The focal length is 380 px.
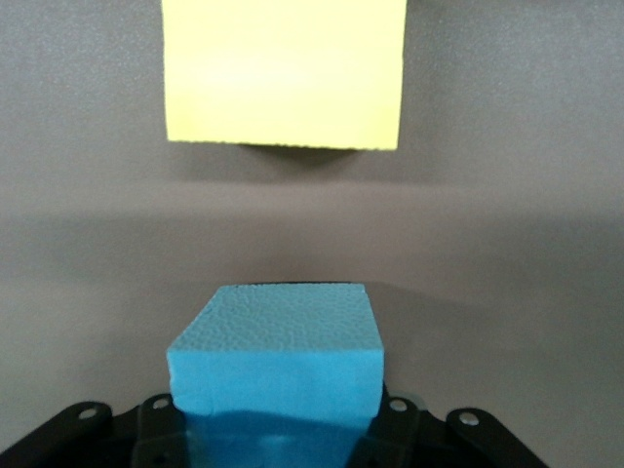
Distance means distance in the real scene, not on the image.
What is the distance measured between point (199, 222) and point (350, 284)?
68 mm

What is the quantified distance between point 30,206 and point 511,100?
0.20 metres

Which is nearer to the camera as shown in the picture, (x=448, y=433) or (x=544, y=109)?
(x=448, y=433)

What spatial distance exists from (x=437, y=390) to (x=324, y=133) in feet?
0.45

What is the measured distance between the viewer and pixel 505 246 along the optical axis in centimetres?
15.7

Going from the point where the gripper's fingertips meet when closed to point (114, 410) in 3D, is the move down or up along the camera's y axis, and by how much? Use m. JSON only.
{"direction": "down", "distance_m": 0.023}

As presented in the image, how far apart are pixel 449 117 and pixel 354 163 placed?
0.04 metres

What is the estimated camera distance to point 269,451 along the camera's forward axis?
112mm

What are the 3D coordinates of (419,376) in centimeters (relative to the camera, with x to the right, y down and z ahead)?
(4.8, 6.4, 17.3)

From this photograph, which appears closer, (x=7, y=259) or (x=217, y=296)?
(x=217, y=296)

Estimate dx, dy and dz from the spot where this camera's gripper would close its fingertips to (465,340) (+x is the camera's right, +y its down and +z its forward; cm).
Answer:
(7.8, -1.6, 0.4)

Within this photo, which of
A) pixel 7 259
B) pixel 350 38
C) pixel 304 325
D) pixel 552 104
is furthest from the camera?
pixel 7 259

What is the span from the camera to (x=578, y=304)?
16.2cm

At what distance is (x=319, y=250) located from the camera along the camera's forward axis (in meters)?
0.16

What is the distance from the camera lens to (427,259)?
0.522ft

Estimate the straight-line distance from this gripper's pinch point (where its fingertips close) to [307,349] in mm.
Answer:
66

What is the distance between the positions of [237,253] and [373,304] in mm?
63

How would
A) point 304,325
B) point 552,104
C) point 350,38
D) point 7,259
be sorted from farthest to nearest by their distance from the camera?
point 7,259 > point 552,104 > point 304,325 > point 350,38

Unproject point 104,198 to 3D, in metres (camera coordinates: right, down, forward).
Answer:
(-0.089, -0.017, 0.159)

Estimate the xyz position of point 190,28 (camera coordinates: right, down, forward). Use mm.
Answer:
(-30, -50, 90)

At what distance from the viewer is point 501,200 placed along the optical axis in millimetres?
152

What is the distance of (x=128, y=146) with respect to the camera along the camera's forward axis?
15.3cm

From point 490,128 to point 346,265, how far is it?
3.09 inches

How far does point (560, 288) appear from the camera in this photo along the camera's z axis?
0.16 m

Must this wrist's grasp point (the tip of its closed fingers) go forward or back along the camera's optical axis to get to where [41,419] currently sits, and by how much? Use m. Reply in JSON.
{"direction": "forward", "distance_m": 0.023}

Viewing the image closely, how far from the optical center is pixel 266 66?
0.09m

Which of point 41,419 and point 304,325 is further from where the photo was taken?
point 41,419
